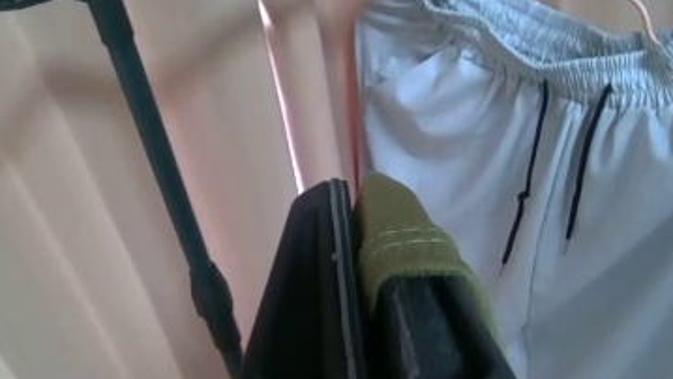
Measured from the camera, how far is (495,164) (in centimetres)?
61.4

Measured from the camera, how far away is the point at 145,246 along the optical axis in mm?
679

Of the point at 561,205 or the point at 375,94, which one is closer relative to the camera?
the point at 561,205

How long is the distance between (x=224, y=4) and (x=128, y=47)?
0.722ft

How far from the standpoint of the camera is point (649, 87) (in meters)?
0.47

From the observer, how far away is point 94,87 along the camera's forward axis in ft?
1.90

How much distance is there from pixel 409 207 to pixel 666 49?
1.350ft

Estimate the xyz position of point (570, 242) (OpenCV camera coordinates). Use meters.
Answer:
(0.214, 0.050, 0.573)

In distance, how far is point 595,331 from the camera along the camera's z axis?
616 millimetres

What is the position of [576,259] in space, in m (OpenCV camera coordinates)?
(0.220, 0.065, 0.574)

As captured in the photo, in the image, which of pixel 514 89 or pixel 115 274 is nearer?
pixel 514 89

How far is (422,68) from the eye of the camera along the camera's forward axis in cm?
62.7

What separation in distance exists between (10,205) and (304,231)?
60.6 centimetres

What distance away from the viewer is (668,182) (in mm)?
460

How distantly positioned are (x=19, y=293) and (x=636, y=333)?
0.63 m

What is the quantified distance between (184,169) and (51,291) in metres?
0.21

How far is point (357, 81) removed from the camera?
72.3cm

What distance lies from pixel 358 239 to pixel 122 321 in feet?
2.30

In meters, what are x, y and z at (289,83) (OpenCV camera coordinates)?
(-0.051, -0.112, 0.657)

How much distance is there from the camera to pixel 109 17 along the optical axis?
38.3 cm
